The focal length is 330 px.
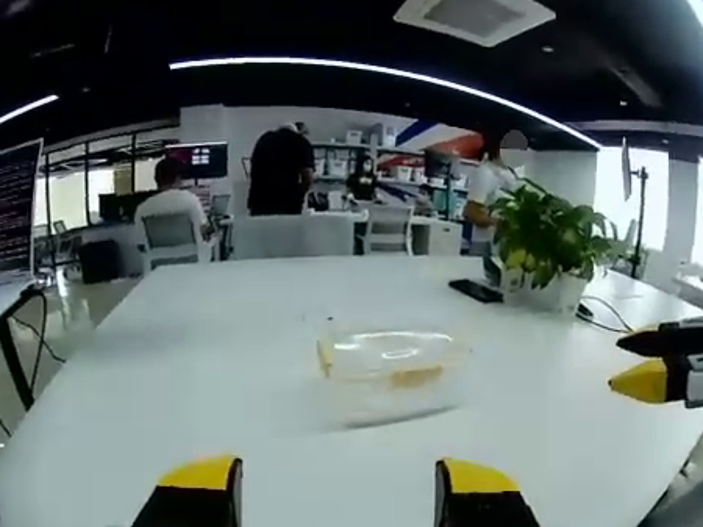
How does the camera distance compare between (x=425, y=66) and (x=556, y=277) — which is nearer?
(x=556, y=277)

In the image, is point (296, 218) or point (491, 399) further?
point (296, 218)

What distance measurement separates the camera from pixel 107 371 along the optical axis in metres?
0.388

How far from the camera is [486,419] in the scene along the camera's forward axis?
34.4 cm

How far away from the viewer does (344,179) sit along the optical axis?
590.7 cm

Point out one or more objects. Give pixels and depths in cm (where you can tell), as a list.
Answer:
- white table (158, 393): 35.7 cm
- potted plant (544, 240): 71.3 cm
- clear container (388, 372)

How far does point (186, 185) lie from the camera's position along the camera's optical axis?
303.9 centimetres

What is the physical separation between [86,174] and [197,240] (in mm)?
4232

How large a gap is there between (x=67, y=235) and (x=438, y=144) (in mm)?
6768

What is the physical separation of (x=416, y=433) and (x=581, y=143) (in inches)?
280.43

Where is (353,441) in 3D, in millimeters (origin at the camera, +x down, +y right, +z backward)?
(183, 3, -308)

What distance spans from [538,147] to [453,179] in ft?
11.229

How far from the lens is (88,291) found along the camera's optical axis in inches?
123.28

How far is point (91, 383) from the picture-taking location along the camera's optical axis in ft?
1.144

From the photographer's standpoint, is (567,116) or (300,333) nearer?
(300,333)

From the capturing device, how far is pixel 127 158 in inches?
182.13

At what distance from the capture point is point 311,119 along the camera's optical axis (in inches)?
221.43

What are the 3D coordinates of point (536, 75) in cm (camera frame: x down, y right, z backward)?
(-273.2, 257.2, -356.7)
